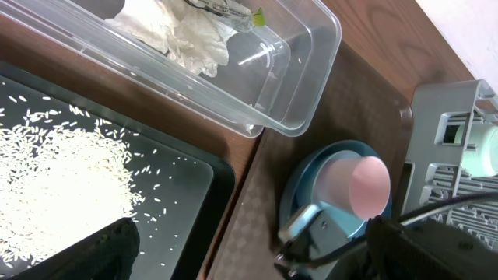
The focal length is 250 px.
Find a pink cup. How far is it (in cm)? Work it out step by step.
Position in the image: (352, 181)
Edge pixels: (322, 166), (388, 197)
Size in pixels = √((388 − 322)² + (197 − 166)²) = 73 px
True size ≈ 8.9 cm
Depth = focal length × true size ÷ size in pixels = 250 × 8.9 ÷ 73 = 30.5 cm
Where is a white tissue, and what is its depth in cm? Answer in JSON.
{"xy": [180, 29], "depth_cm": 23.9}
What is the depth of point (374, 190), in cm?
29.8
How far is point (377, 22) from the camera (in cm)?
44.1
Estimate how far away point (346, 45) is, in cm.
40.4
